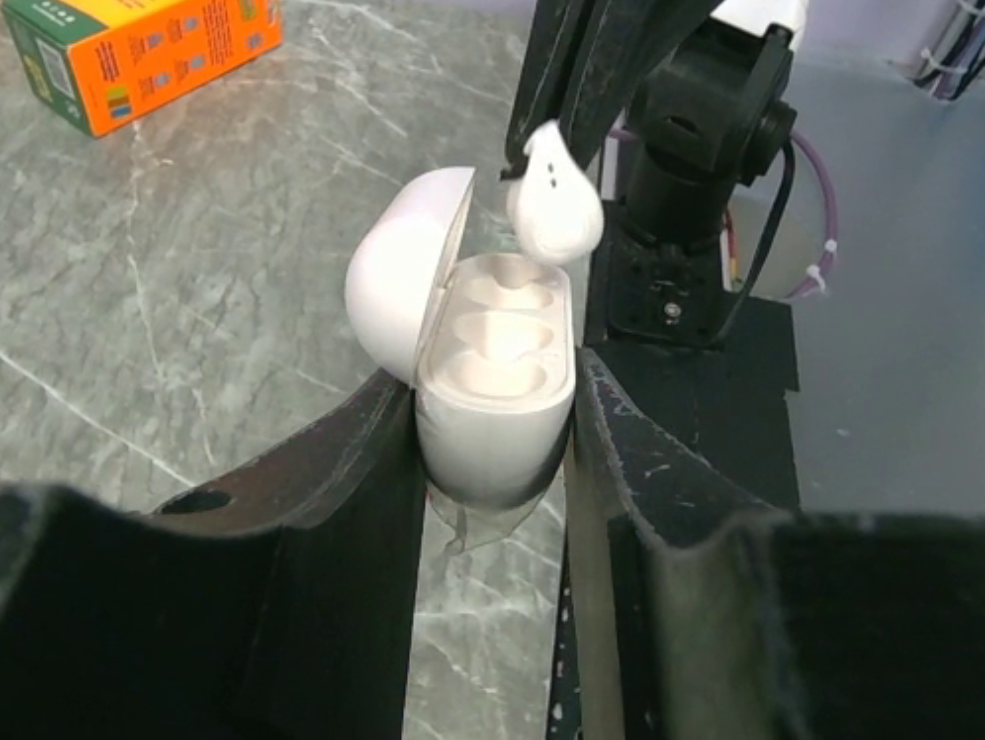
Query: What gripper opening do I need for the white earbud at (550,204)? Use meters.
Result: 0.015
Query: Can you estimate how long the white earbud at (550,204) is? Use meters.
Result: 0.022
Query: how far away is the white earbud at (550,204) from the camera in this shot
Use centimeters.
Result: 13.3
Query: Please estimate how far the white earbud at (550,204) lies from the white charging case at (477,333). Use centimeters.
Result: 2.6
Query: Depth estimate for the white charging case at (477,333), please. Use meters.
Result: 0.123
